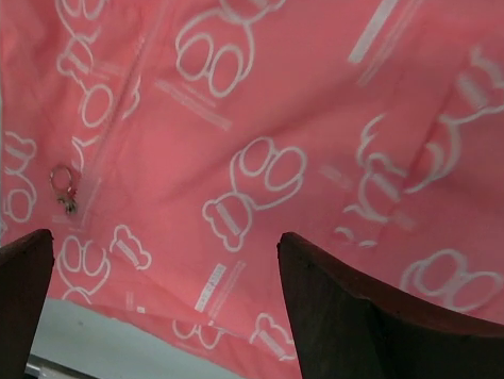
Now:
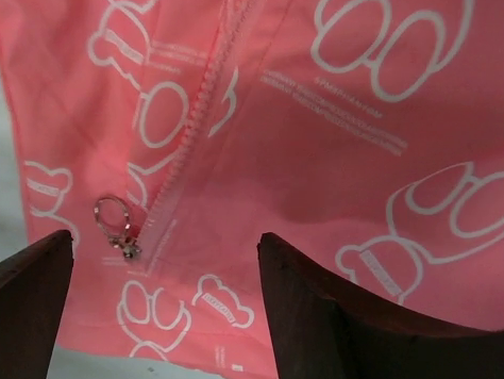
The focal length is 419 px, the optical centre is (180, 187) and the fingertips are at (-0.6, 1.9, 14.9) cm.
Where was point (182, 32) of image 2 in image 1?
[111, 55]
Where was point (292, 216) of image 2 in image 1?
[173, 178]
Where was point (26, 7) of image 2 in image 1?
[20, 31]
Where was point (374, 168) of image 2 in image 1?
[217, 142]
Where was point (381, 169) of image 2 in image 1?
[221, 142]
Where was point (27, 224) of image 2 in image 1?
[0, 179]
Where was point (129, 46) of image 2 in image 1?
[81, 62]
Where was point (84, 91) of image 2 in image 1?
[51, 89]
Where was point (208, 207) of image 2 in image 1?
[121, 171]
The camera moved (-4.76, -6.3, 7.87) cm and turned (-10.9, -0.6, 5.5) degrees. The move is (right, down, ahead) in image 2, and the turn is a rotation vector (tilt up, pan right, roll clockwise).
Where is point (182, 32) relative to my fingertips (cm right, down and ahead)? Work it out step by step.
Match in image 1: (111, 55)
Lens distortion: small
Without the rotation = (111, 55) rotated by (10.9, 0.6, -5.5) degrees = (93, -31)
Parallax in x = 93 - 182 = -89 px
Pixels from centre = 93 - 180 = -87 px
Depth = (focal length · move right - pixels from centre · move ahead) / parallax = (419 · (-4.76) - (-87) · 7.87) / (-89) = (-1994.44 - (-684.69)) / (-89) = -1309.75 / (-89) = 14.7 cm
Right of the camera = (x - centre x) · depth / focal length = (182 - 180) · 14.7 / 419 = 0.1 cm
Down from the camera = (y - centre y) · depth / focal length = (32 - 187) · 14.7 / 419 = -5.4 cm
Offset = (right, down, depth) - fingertips = (0.1, -5.4, 14.7) - (-0.6, 1.9, 14.9) = (0.7, -7.3, -0.2) cm
Between the fingers? no
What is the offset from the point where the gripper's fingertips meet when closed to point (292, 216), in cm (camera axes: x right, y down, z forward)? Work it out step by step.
Match in image 1: (173, 178)
Lens distortion: small
Without the rotation = (173, 178) rotated by (10.9, 0.6, -5.5) degrees = (173, 98)
Parallax in x = 173 - 292 = -119 px
Pixels from centre = 173 - 180 = -7 px
Depth = (focal length · move right - pixels from centre · move ahead) / parallax = (419 · (-4.76) - (-7) · 7.87) / (-119) = (-1994.44 - (-55.09)) / (-119) = -1939.35 / (-119) = 16.3 cm
Right of the camera = (x - centre x) · depth / focal length = (292 - 180) · 16.3 / 419 = 4.4 cm
Down from the camera = (y - centre y) · depth / focal length = (216 - 187) · 16.3 / 419 = 1.1 cm
Offset = (right, down, depth) - fingertips = (4.4, 1.1, 16.3) - (-0.6, 1.9, 14.9) = (5.0, -0.8, 1.4) cm
Between the fingers? maybe
